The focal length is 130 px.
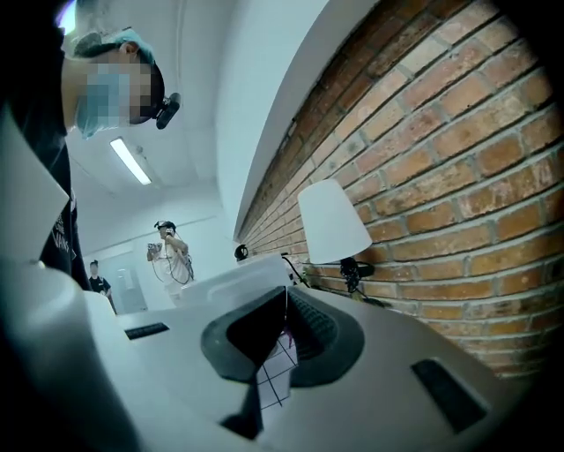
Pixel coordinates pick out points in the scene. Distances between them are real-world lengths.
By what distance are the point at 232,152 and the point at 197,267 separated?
292.8 cm

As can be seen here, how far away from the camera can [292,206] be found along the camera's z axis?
2.144 ft

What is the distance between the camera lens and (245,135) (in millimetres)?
596

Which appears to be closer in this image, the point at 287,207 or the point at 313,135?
the point at 313,135

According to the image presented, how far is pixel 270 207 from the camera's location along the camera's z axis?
90.0cm

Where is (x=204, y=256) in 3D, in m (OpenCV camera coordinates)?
(-1.917, 0.831, 2.838)

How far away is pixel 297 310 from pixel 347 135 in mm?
408

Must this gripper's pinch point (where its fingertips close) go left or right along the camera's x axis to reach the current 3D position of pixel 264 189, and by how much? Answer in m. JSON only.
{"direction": "left", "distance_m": 0.131}

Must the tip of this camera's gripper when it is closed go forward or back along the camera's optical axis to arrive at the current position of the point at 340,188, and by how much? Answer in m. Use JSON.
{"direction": "forward", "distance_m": 0.189}

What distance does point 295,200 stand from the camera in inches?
24.29

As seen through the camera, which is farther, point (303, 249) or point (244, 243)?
point (244, 243)

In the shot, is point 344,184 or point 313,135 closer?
point 344,184

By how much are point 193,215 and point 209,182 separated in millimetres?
982

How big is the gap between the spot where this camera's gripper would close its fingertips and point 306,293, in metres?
0.03

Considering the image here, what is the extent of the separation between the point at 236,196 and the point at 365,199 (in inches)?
41.72

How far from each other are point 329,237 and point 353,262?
0.12 metres

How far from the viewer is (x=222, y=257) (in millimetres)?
2973

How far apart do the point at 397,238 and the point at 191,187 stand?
3.98 m

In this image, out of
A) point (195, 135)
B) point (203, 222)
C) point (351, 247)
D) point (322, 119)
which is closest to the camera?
point (351, 247)

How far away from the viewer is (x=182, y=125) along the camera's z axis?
4.812 ft

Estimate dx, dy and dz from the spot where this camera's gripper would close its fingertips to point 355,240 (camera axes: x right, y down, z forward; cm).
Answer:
(15.2, -1.4, 14.7)

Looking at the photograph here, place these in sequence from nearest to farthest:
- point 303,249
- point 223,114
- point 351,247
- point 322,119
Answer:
point 351,247 < point 322,119 < point 303,249 < point 223,114

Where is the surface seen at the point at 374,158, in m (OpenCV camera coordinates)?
(0.216, -0.152, 0.270)

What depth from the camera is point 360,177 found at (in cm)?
31.7

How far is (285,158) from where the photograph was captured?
59.2 cm

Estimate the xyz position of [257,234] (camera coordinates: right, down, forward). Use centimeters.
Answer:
(-28.4, 13.6, 138.8)

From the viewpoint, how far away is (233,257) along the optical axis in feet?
10.00
